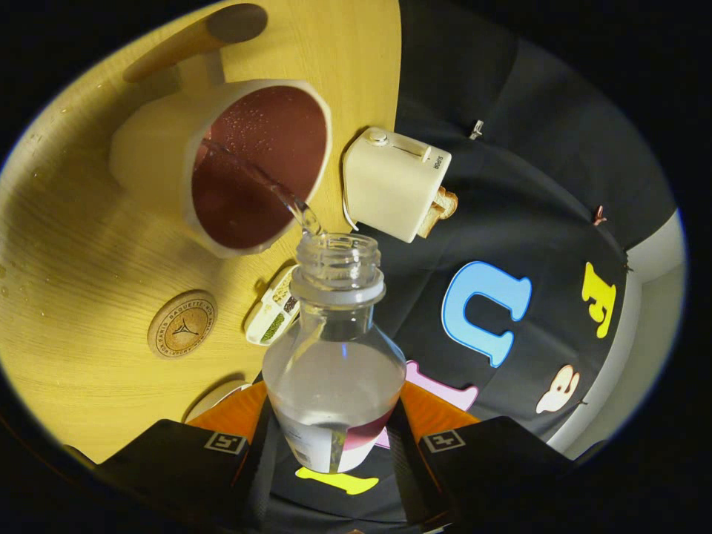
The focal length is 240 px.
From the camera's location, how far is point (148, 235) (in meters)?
0.124

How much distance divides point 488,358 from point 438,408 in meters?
0.669

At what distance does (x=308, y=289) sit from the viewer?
0.271 ft

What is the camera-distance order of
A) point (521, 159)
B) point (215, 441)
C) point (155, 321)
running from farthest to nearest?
point (521, 159)
point (155, 321)
point (215, 441)

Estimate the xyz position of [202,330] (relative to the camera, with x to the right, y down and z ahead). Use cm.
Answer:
(-16.7, 7.9, 21.9)

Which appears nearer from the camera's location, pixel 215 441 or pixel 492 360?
pixel 215 441

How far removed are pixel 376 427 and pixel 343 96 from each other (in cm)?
39.2

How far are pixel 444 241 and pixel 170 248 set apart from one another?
699 mm

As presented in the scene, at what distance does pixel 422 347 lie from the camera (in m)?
0.618

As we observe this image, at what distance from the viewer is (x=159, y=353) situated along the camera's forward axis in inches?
6.49

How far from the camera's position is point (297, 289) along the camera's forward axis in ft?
0.278

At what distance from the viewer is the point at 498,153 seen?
0.777 m

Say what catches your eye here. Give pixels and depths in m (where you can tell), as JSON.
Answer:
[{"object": "thin stream", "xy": [297, 206]}, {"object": "bottle", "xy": [334, 371], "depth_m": 0.083}, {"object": "cream toaster", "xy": [393, 185], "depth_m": 0.338}, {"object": "round wooden coaster", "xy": [182, 323], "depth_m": 0.186}, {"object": "cup", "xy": [211, 163]}, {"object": "small white compartmented box", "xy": [277, 308], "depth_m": 0.332}]

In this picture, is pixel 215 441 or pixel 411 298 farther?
pixel 411 298

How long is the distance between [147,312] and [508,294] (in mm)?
837

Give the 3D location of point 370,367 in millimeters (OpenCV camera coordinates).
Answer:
(6, 45, 88)

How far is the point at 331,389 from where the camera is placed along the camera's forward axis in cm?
8.0

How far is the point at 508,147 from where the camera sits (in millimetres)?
750
